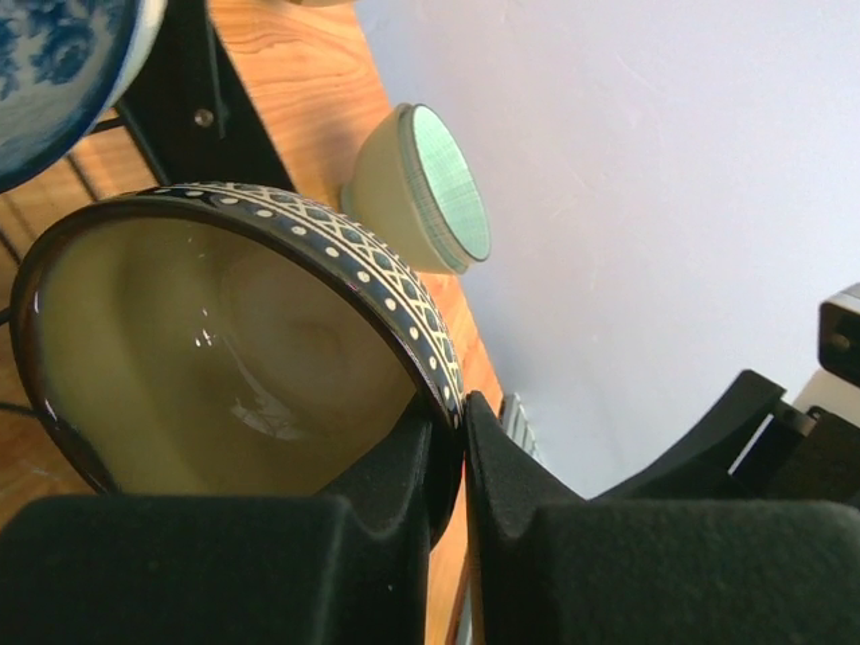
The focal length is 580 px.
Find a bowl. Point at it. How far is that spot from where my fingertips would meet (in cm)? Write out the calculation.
Where the fingertips would meet: pixel (449, 400), depth ≈ 14.9 cm
Bowl: pixel (230, 336), depth ≈ 16.8 cm
Ahead = object depth - fingertip depth = 16.8 - 14.9 = 1.9 cm
Right of the fingertips ≈ -6.4 cm
Down from the fingertips ≈ -1.6 cm
Straight-line distance = sqrt(ahead^2 + right^2 + down^2) = sqrt(1.9^2 + (-6.4)^2 + (-1.6)^2) = 6.9 cm
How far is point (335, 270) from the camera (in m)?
0.113
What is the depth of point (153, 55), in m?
0.189
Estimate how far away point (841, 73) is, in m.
0.521
